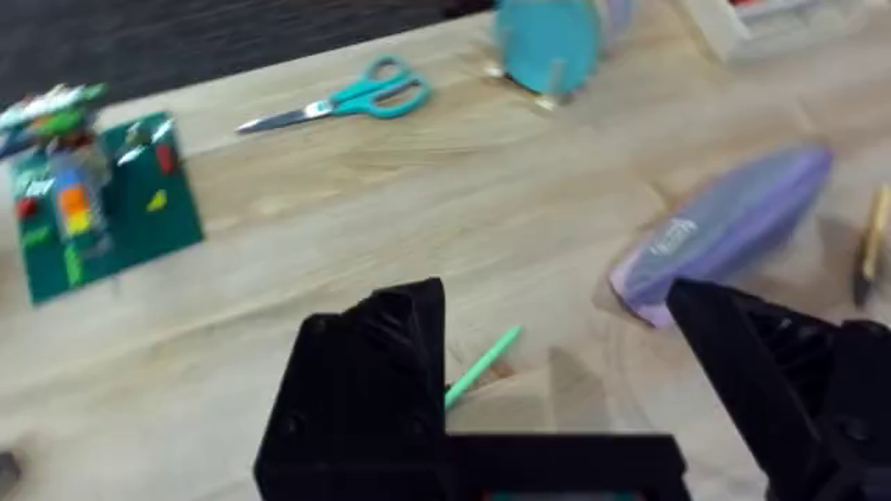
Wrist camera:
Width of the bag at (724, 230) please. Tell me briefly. Probably around 0.080 m.
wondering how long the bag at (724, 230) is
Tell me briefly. It measures roughly 0.217 m.
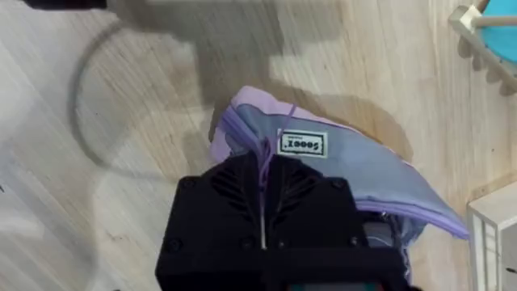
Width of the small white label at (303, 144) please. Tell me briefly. Probably around 0.019 m.
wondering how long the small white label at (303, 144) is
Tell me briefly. It measures roughly 0.036 m.
